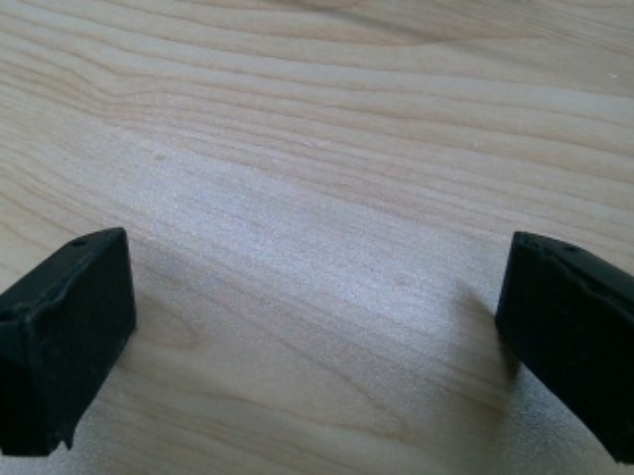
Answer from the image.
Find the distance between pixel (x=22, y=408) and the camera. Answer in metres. That's 0.058 metres.
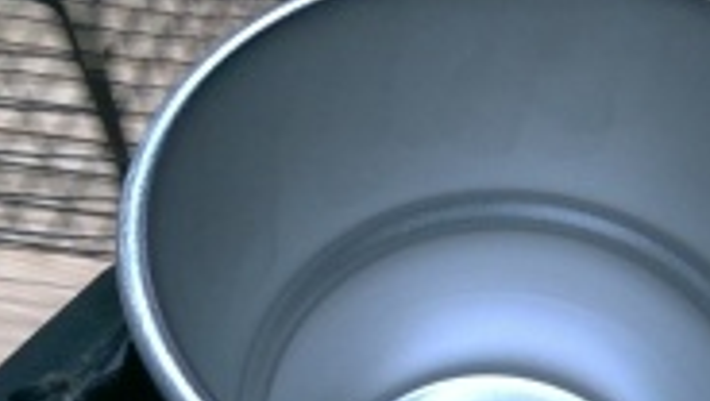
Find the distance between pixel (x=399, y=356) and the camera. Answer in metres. That's 0.120 metres.
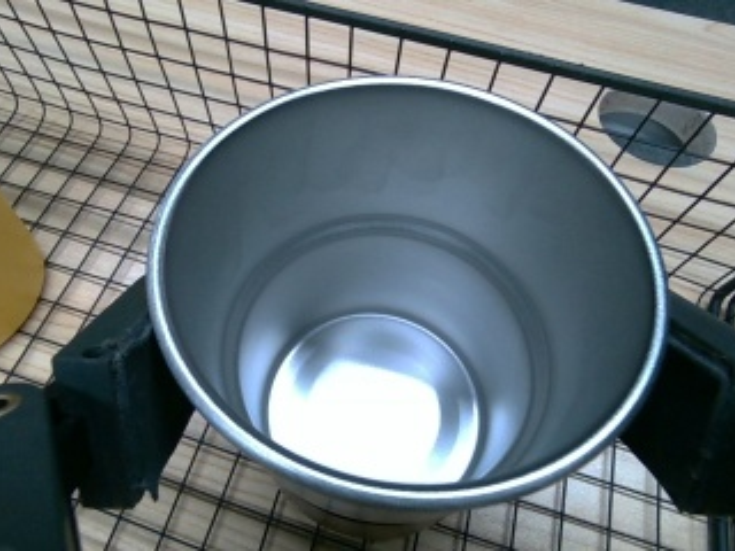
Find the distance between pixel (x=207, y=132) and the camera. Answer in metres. That's 0.207 metres.
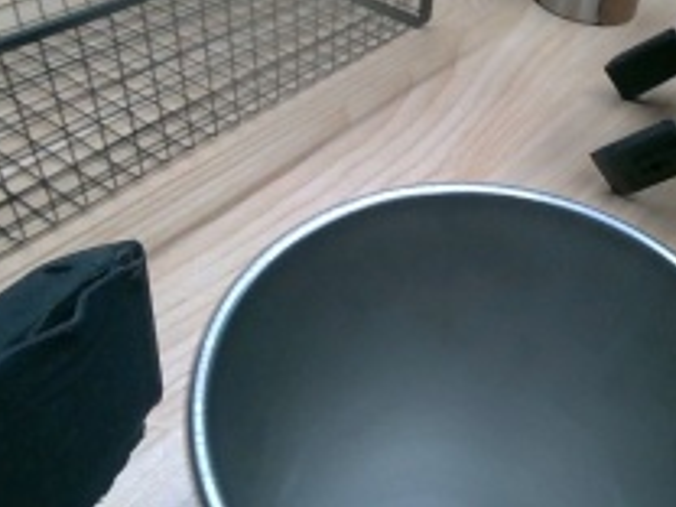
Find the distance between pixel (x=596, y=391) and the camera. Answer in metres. That's 0.140 metres.
